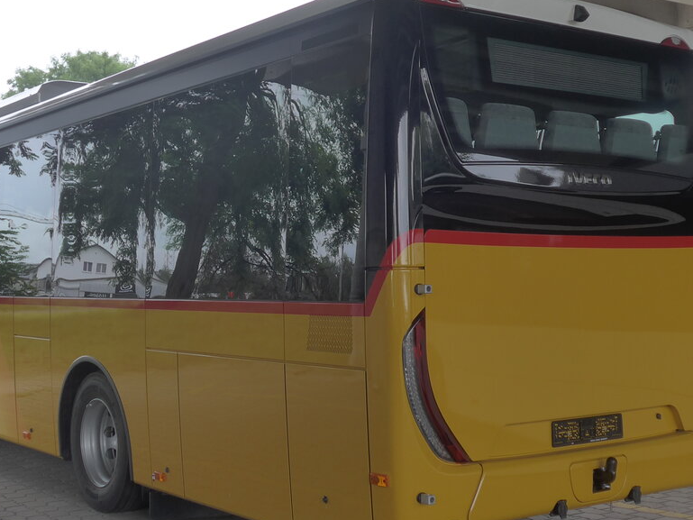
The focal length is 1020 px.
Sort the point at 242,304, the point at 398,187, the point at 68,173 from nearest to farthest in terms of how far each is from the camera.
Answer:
the point at 398,187 → the point at 242,304 → the point at 68,173

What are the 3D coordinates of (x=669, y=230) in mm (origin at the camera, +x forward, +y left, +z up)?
(6056, -1884, 176)

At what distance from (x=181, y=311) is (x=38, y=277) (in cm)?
247

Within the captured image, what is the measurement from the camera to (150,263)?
692 centimetres

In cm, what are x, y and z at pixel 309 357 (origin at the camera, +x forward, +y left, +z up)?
(541, 20, -51)

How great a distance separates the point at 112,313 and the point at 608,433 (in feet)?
11.7

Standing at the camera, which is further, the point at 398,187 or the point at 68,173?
the point at 68,173

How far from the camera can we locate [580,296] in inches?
223

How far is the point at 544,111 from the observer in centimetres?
560

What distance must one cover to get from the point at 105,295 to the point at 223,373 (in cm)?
172

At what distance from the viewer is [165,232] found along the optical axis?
677 cm

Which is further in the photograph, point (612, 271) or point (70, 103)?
point (70, 103)

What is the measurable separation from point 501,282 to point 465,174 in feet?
1.95

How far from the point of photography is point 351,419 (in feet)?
16.9

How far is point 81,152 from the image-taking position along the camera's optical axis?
800 cm

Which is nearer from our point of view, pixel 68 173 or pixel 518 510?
pixel 518 510

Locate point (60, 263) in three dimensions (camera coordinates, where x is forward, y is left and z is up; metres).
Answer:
(8.12, 2.28, -0.03)

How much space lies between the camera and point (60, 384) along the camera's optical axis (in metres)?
8.06

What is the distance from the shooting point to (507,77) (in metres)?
5.49

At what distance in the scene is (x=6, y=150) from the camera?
9.27 m

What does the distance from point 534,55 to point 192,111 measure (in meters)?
2.26

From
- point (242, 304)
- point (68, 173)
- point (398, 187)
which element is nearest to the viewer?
point (398, 187)

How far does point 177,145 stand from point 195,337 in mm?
1290
